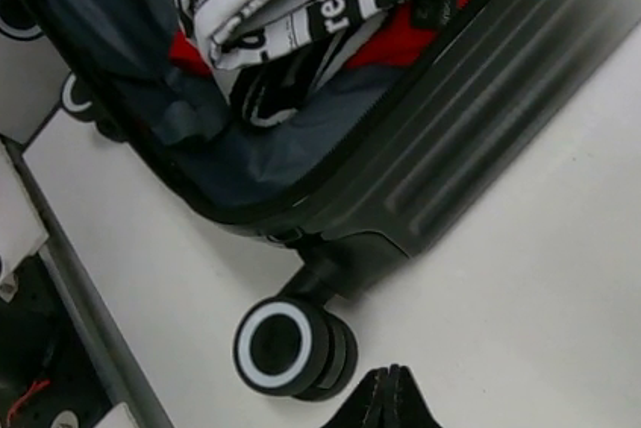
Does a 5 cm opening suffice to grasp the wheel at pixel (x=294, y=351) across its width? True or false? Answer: false
